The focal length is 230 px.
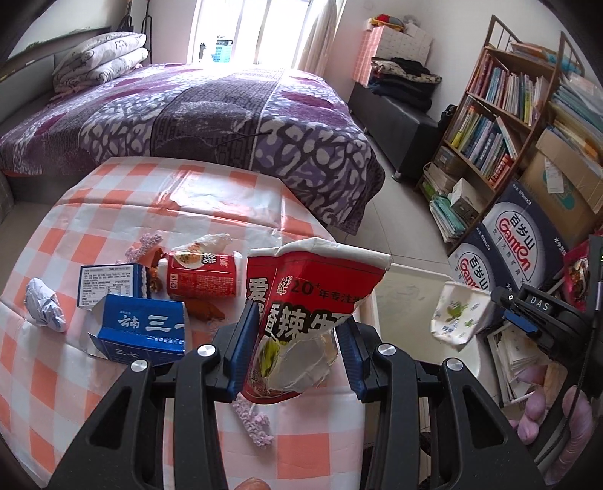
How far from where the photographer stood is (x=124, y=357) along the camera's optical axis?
0.176 m

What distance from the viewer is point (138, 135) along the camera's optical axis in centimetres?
41.6

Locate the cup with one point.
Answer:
(458, 315)

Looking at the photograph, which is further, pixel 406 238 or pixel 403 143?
pixel 403 143

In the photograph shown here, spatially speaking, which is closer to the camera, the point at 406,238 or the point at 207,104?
the point at 207,104

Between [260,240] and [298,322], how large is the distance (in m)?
0.261

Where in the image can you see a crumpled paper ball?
(43,305)

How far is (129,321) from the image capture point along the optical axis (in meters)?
0.187

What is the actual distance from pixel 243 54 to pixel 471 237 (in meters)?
2.532

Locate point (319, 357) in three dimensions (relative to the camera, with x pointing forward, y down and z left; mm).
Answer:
(101, 51, -10)

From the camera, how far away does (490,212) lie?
64.0 cm

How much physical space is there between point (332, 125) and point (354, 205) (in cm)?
21.0

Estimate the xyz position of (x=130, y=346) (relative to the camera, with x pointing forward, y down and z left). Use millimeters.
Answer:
(171, 96, 165)

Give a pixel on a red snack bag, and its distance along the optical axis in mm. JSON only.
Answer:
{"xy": [302, 317], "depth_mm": 88}

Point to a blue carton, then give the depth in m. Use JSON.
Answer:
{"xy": [143, 332], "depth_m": 0.186}

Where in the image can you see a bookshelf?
(501,113)

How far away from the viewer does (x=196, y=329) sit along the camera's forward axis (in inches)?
9.23

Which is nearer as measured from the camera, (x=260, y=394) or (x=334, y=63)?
(x=260, y=394)

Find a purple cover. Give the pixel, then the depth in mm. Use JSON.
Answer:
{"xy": [226, 113], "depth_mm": 449}

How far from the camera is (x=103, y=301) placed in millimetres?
186

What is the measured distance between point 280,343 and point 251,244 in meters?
0.253

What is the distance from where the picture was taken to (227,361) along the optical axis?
0.233 feet

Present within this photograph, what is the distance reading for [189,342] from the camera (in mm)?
215
